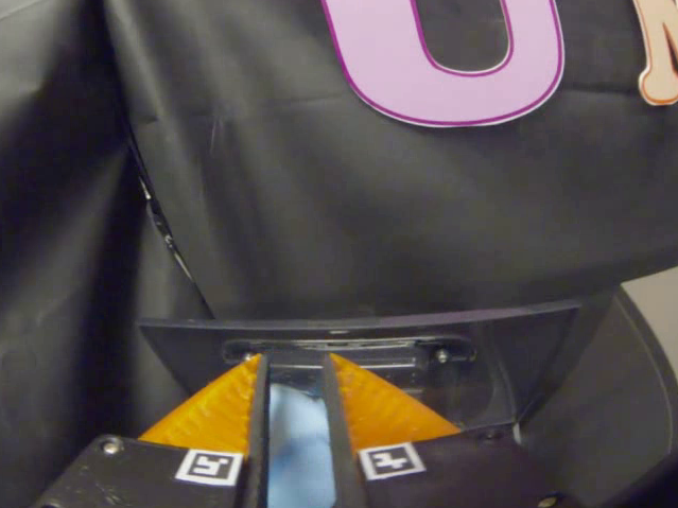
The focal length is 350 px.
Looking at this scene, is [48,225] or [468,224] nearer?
[48,225]

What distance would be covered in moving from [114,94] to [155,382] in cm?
42.6

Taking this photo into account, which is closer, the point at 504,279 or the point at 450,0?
the point at 450,0

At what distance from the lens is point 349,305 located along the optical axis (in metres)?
0.546

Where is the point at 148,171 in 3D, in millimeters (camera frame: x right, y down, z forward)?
(-220, -107, 348)

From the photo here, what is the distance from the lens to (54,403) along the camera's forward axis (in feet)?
0.838

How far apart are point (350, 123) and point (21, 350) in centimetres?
47.4

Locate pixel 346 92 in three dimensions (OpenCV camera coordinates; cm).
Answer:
(1.3, -21.1, 36.1)

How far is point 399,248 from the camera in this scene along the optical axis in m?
0.474

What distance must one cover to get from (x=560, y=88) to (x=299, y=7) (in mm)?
319

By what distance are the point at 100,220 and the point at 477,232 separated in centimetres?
47.0

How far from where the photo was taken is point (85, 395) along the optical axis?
298 millimetres

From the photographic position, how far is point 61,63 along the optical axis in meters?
0.212

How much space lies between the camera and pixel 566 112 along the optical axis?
0.314 m

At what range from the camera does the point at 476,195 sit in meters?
0.411

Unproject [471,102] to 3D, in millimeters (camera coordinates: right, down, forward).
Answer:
(155, -189, 336)

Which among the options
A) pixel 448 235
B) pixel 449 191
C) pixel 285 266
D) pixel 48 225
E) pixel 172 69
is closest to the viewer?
pixel 48 225

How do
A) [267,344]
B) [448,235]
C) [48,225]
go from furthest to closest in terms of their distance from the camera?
[448,235]
[48,225]
[267,344]

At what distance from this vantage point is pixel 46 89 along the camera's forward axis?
21.1 centimetres

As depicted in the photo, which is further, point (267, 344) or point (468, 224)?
point (468, 224)

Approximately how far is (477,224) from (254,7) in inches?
16.43

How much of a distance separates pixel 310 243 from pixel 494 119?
0.998ft

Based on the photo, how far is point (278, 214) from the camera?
0.453 metres
